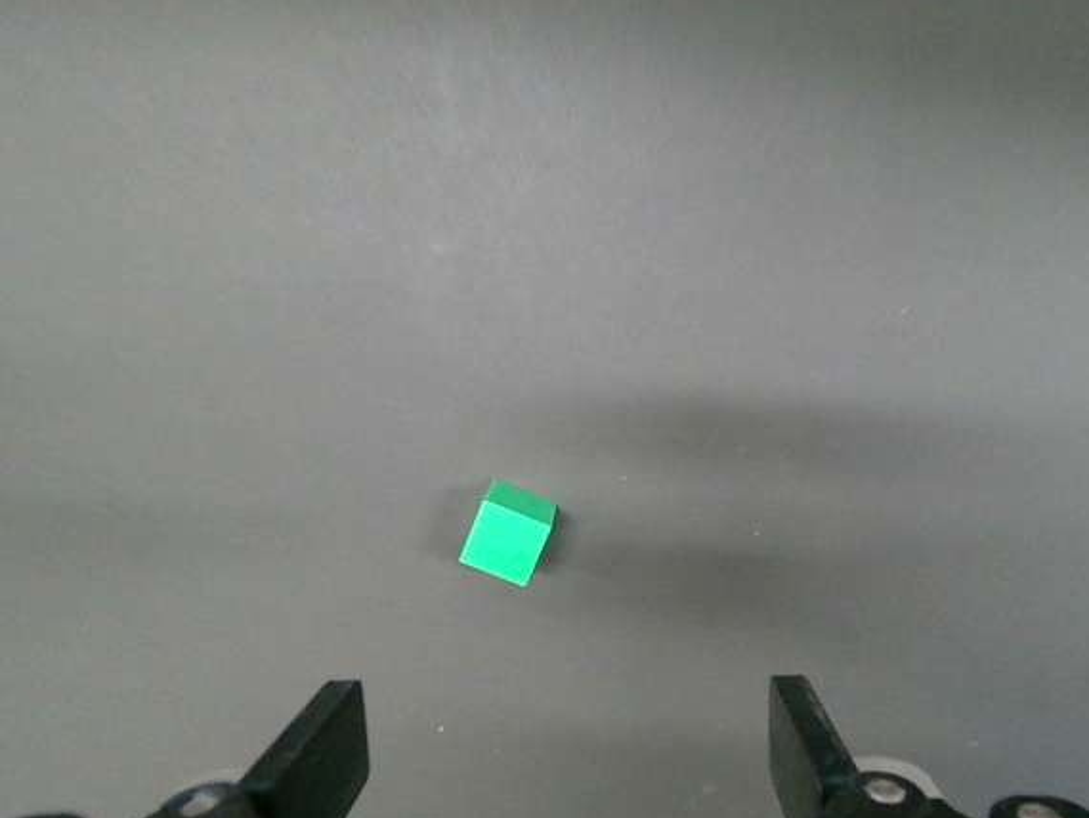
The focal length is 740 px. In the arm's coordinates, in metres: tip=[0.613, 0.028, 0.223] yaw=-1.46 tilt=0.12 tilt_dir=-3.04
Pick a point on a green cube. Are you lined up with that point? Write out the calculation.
Green cube: pixel (507, 534)
Spot straight below the gripper: (597, 481)
Gap right in the picture ≈ -0.043 m
Gap up in the picture ≈ -0.016 m
Picture right, in the arm's axes = (cos(yaw), sin(yaw)) = (cos(-1.46), sin(-1.46)) = (0.111, -0.994)
Picture up, in the arm's axes = (-sin(yaw), cos(yaw)) = (0.994, 0.111)
Move = gap right × picture right + gap up × picture up = -0.043 × (0.111, -0.994) + (-0.016) × (0.994, 0.111) = (-0.021, 0.041) m
New position = tip + move = (0.613, 0.028) + (-0.021, 0.041) = (0.592, 0.069) m
Length of the move = √((-0.021)² + 0.041²) = 0.046 m
Lined up (within 0.02 m)? 0.046 ≥ 0.02, so no
